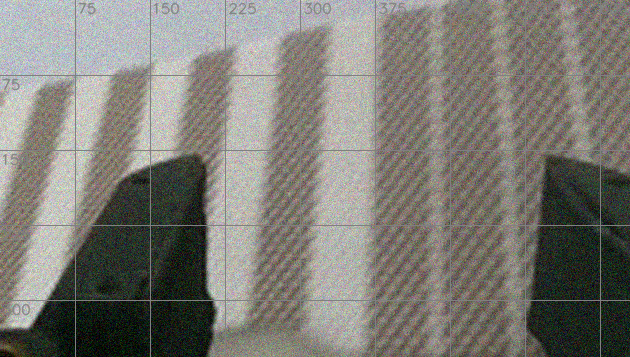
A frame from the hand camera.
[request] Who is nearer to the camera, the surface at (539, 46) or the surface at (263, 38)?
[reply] The surface at (539, 46)
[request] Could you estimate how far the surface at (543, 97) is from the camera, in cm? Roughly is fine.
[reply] Approximately 15 centimeters
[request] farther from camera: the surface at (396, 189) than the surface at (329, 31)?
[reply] No
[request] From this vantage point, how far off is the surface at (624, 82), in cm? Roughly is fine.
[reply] Approximately 14 centimeters
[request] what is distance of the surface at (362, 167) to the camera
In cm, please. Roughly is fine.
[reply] Approximately 16 centimeters
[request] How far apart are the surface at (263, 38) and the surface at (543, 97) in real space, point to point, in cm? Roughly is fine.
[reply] Approximately 7 centimeters
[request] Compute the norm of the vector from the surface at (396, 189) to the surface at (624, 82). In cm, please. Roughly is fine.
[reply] Approximately 5 centimeters
